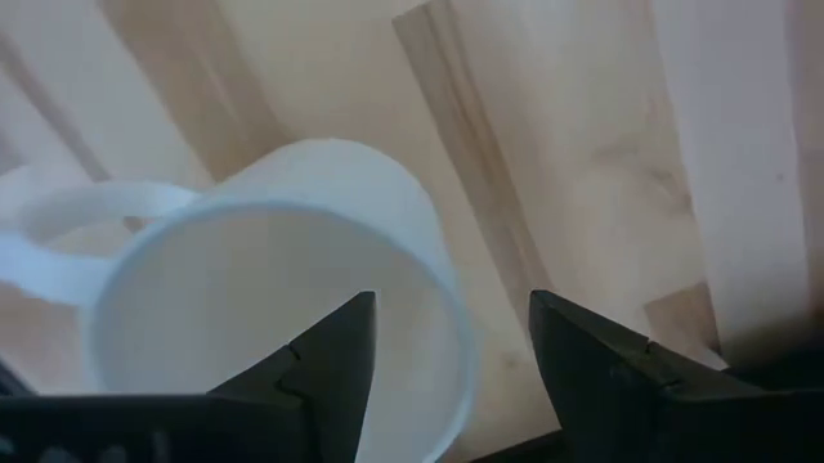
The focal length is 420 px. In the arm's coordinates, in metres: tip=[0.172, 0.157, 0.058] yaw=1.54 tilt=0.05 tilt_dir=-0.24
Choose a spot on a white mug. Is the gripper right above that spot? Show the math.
White mug: at (313, 230)
Where the gripper would land: (440, 207)
Gap right in the picture ≈ -0.053 m
Gap up in the picture ≈ -0.007 m
Picture right, in the arm's axes = (cos(yaw), sin(yaw)) = (cos(1.54), sin(1.54)) = (0.031, 1.000)
Picture up, in the arm's axes = (-sin(yaw), cos(yaw)) = (-1.000, 0.031)
Move = gap right × picture right + gap up × picture up = -0.053 × (0.031, 1.000) + (-0.007) × (-1.000, 0.031) = (0.005, -0.053) m
Target = tip + move = (0.172, 0.157) + (0.005, -0.053) = (0.177, 0.104) m
Length of the move = √(0.005² + (-0.053)²) = 0.053 m
Lined up (within 0.02 m)? 0.053 ≥ 0.02, so no
